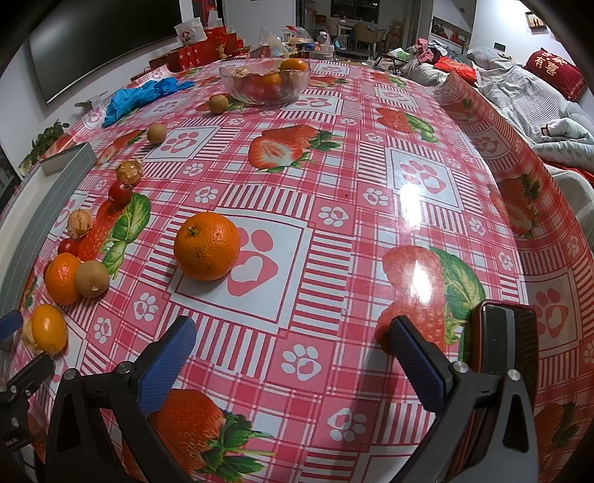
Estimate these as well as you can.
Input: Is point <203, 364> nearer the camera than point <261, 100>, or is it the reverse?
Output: Measured from the camera, the closer of point <203, 364> and point <261, 100> is point <203, 364>.
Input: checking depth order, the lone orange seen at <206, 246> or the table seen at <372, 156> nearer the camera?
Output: Between the lone orange seen at <206, 246> and the table seen at <372, 156>, the one closer to the camera is the lone orange.
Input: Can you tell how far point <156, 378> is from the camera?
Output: Looking through the camera, point <156, 378> is about 65 millimetres away.
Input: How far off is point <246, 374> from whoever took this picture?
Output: Point <246, 374> appears at a camera distance of 99 millimetres.
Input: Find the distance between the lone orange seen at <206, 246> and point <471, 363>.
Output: The distance from the lone orange seen at <206, 246> to point <471, 363> is 164 millimetres.
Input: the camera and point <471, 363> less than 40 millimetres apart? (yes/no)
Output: No
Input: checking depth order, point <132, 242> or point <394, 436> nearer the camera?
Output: Comparing point <132, 242> with point <394, 436>, the nearer to the camera is point <394, 436>.
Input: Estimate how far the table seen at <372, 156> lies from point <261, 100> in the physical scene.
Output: The vector from point <261, 100> to the table seen at <372, 156> has a length of 166 millimetres.
